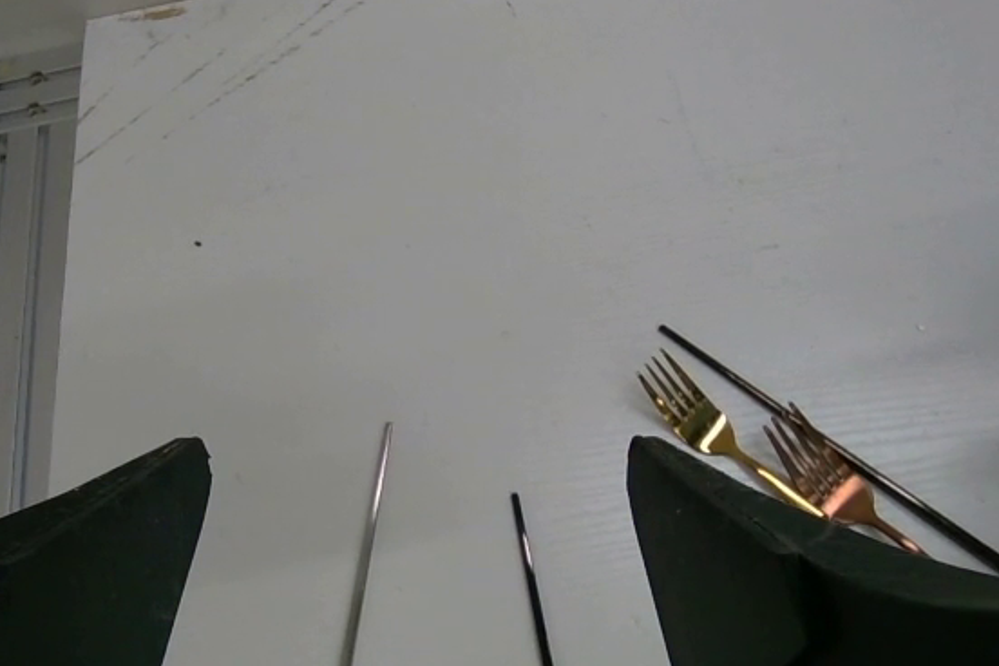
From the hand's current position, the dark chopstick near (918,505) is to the right.
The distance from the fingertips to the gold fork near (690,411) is 9.1 inches.
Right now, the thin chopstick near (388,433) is 8.3 inches from the gripper tips.
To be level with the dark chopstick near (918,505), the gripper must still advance 2.9 inches.
